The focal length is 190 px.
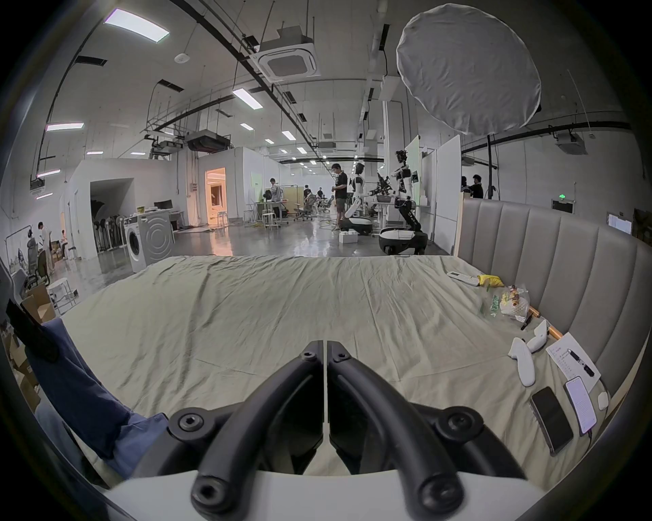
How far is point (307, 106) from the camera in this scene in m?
5.66

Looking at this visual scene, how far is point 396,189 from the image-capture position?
249.6 cm

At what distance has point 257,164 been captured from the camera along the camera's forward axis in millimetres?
6876

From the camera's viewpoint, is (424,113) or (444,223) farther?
(424,113)

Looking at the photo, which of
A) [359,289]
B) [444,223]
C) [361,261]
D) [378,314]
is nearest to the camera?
[378,314]

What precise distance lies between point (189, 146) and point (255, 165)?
9.115 feet

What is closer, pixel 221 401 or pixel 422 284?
pixel 221 401

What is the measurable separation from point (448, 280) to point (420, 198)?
10.311 feet

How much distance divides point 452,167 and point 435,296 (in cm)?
259.6

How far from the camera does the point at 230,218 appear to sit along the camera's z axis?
6.69 meters

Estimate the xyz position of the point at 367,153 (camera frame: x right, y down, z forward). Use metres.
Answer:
(1.572, -4.083, 6.509)

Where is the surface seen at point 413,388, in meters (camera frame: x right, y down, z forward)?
(0.158, 0.231, 0.275)

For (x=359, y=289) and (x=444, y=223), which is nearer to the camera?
(x=359, y=289)

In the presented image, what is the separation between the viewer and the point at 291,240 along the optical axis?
387.7 cm

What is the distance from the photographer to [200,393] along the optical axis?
9.71 inches

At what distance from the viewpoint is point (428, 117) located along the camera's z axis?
4.86m

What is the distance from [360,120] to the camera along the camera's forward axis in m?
5.92

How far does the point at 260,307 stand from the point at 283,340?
171 millimetres

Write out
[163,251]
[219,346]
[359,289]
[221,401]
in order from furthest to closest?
1. [163,251]
2. [359,289]
3. [219,346]
4. [221,401]

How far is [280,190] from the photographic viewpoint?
618.0 cm

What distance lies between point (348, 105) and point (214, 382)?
7.87 meters

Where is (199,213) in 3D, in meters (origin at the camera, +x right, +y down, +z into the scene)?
(-5.093, -1.913, 6.530)

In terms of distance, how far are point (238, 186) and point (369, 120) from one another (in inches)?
214.40
